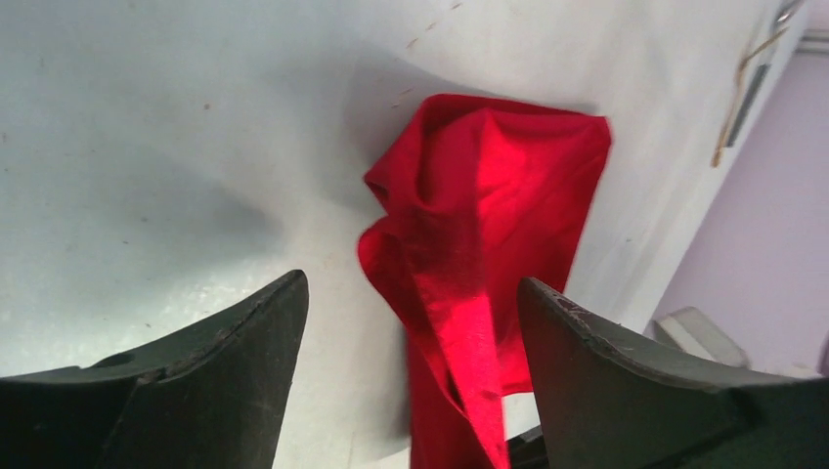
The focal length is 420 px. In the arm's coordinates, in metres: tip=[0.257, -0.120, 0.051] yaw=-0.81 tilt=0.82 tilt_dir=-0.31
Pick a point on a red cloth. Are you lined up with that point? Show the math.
Red cloth: pixel (522, 194)
Spot straight below the gripper: (412, 286)
Error right in the picture ≈ 0.118 m
Error up in the picture ≈ -0.012 m (measured parallel to the ground, though from here the point appears above the landing spot)
Picture right, in the arm's axes = (cos(yaw), sin(yaw)) = (cos(-0.81), sin(-0.81)) = (0.689, -0.724)
Picture up, in the arm's axes = (-sin(yaw), cos(yaw)) = (0.724, 0.689)
Move = error right × picture right + error up × picture up = 0.118 × (0.689, -0.724) + (-0.012) × (0.724, 0.689) = (0.073, -0.094) m
Target = tip + move = (0.257, -0.120) + (0.073, -0.094) = (0.330, -0.214) m
Distance to move = √(0.073² + (-0.094)²) = 0.119 m
Lined up (within 0.02 m)? 0.119 ≥ 0.02, so no
